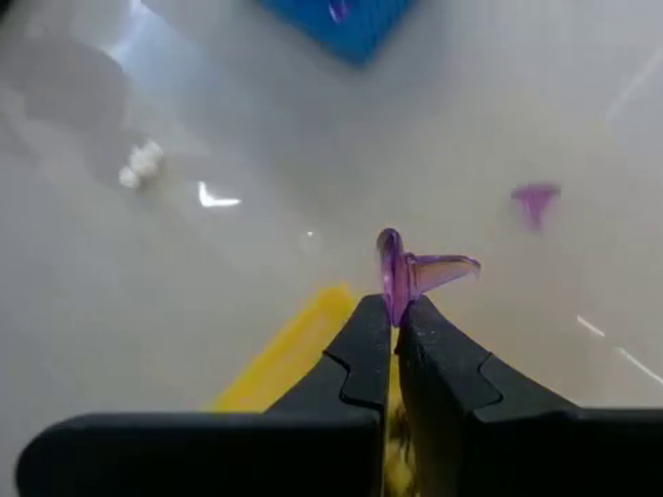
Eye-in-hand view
Give me the depth of point (176, 58). -> 326 mm
So how far away from us is point (276, 126) in this picture? -> 289 mm
Find the real distance, not the image one, between point (183, 153) and point (276, 126). -> 70 mm
Nearer to camera: point (183, 153), or point (337, 260)? -> point (337, 260)
